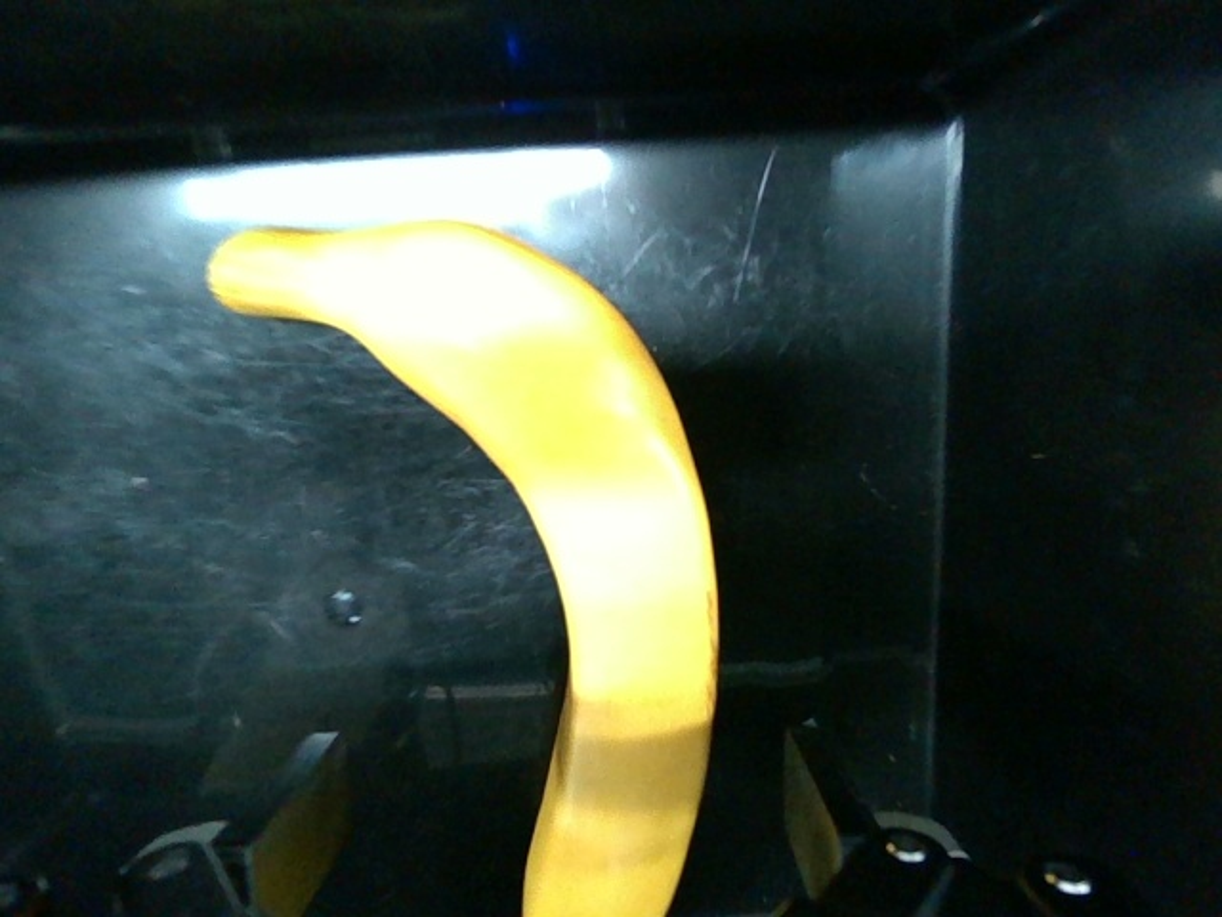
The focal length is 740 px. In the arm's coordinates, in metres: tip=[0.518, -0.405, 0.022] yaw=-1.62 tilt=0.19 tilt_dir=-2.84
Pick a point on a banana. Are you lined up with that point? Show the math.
Banana: pixel (611, 516)
Spot straight below the gripper: (570, 746)
Error right in the image ≈ 0.010 m
Error up in the image ≈ 0.057 m
Image right, in the arm's axes = (cos(yaw), sin(yaw)) = (cos(-1.62), sin(-1.62)) = (-0.049, -0.999)
Image up, in the arm's axes = (-sin(yaw), cos(yaw)) = (0.999, -0.049)
Move = error right × image right + error up × image up = 0.010 × (-0.049, -0.999) + 0.057 × (0.999, -0.049) = (0.056, -0.013) m
Target = tip + move = (0.518, -0.405) + (0.056, -0.013) = (0.574, -0.418) m
Length of the move = √(0.056² + (-0.013)²) = 0.057 m
Lined up (within 0.02 m)? 0.057 ≥ 0.02, so no
